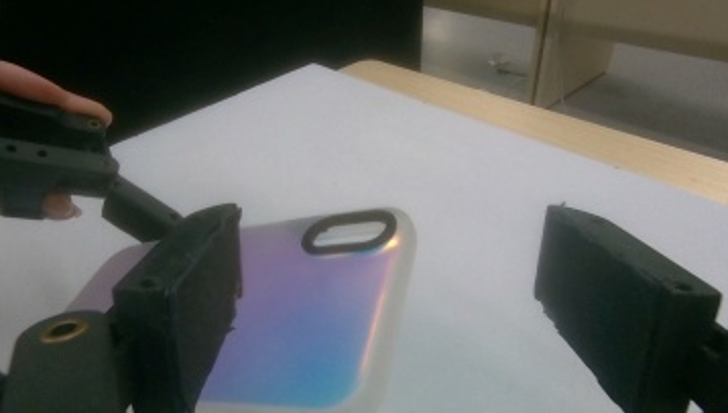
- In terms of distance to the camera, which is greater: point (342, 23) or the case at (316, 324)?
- Point (342, 23)
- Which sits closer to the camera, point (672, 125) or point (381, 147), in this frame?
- Point (381, 147)
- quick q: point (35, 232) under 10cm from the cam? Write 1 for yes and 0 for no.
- 0
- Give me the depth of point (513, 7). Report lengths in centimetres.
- 162.3cm
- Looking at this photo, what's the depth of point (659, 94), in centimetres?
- 181.6cm
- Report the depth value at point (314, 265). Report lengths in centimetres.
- 13.8cm
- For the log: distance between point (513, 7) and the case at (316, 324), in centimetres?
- 177.7cm
